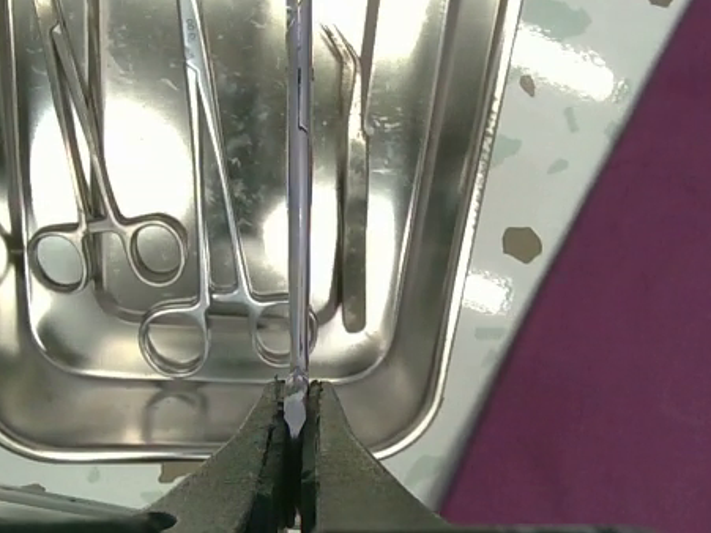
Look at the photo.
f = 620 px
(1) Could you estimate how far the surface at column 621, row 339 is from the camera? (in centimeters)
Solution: 27.4 centimeters
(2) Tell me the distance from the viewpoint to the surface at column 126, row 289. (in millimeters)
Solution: 231 millimeters
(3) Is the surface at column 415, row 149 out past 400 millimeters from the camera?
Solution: Nope
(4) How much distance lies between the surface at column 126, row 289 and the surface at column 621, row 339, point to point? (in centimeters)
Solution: 21.1 centimeters
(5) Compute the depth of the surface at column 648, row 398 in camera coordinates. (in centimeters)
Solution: 28.8 centimeters
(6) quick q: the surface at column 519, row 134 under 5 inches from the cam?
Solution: Nope
